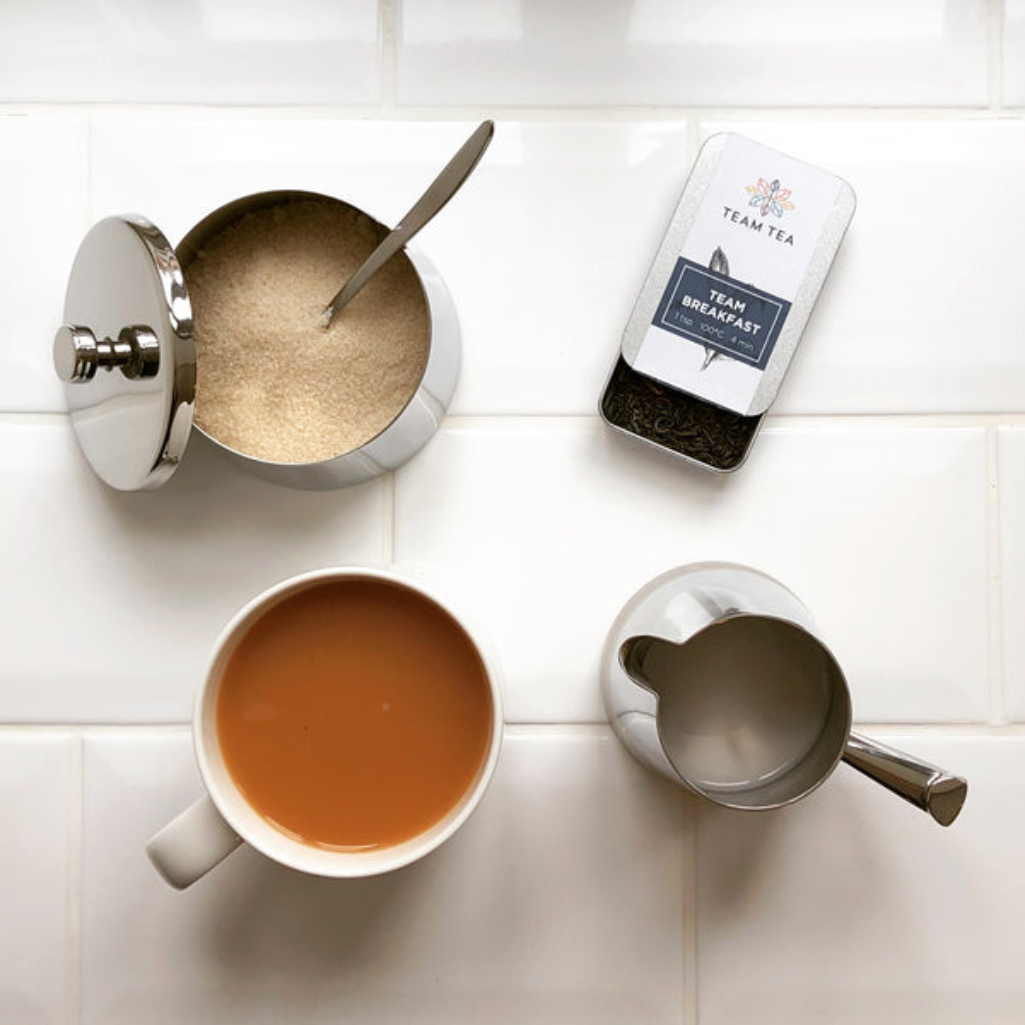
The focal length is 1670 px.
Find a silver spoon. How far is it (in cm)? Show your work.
Pixel: (415, 217)
Edges: (322, 325), (494, 123)
Span in pixels = sqrt((494 - 322)**2 + (325 - 123)**2) = 265 px
Actual span ~ 7.6 cm
Depth = focal length * actual span / span in pixels = 1670 * 7.6 / 265 = 47.9 cm
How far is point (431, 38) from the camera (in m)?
0.533
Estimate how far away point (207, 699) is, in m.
0.490
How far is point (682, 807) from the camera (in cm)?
53.6
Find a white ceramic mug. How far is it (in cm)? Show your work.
Pixel: (233, 807)
Edges: (158, 868), (475, 636)
Span in pixels = sqrt((475 - 158)**2 + (868 - 636)**2) = 393 px
Actual span ~ 11.5 cm
Depth = focal length * actual span / span in pixels = 1670 * 11.5 / 393 = 48.9 cm
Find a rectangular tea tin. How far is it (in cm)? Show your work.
Pixel: (725, 301)
Edges: (667, 448), (786, 158)
Span in pixels = sqrt((786 - 667)**2 + (448 - 158)**2) = 313 px
Actual span ~ 9.9 cm
Depth = focal length * actual span / span in pixels = 1670 * 9.9 / 313 = 52.8 cm
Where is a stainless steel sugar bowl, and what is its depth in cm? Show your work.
Pixel: (159, 357)
Edges: (57, 333), (450, 398)
Span in pixels = sqrt((450 - 57)**2 + (398 - 333)**2) = 398 px
Actual span ~ 11.7 cm
Depth = focal length * actual span / span in pixels = 1670 * 11.7 / 398 = 49.1 cm
